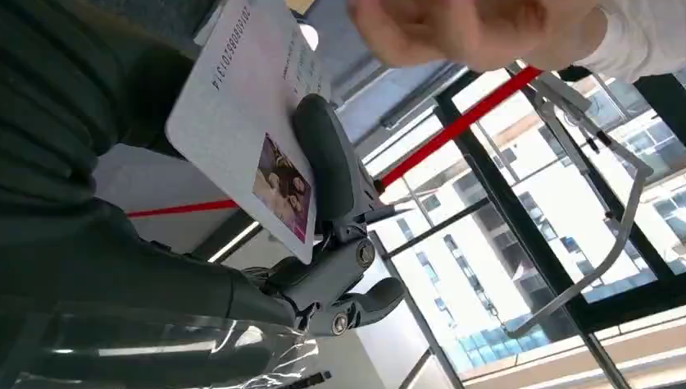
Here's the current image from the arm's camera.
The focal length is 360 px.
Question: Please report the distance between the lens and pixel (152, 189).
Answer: approx. 237.0 cm

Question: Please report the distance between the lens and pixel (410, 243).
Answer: approx. 384.7 cm

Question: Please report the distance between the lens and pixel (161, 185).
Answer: approx. 237.6 cm

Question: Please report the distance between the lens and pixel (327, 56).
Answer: approx. 209.6 cm

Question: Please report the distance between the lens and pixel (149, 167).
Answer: approx. 212.8 cm

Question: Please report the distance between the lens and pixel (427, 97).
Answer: approx. 332.8 cm

